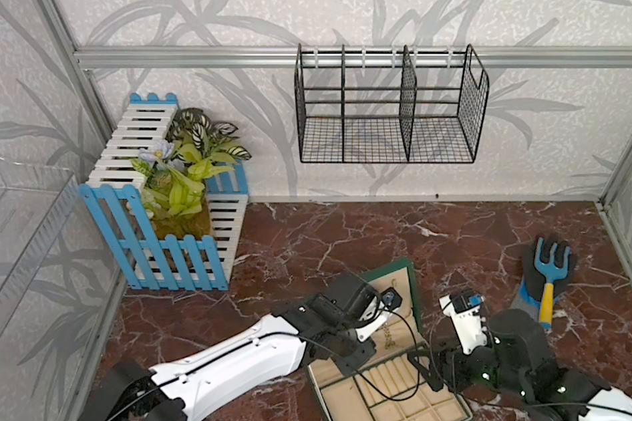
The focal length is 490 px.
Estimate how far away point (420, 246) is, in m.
1.144
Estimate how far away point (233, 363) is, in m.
0.522
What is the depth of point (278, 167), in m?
1.205
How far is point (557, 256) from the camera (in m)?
1.104
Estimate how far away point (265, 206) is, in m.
1.228
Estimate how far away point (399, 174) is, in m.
1.224
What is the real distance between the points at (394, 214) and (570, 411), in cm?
70.0
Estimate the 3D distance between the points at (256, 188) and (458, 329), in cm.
71.0
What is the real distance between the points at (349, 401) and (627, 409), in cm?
44.7
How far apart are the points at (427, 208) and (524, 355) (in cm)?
63.9
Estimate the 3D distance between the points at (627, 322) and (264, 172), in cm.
87.6
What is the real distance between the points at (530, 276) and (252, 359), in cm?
72.2
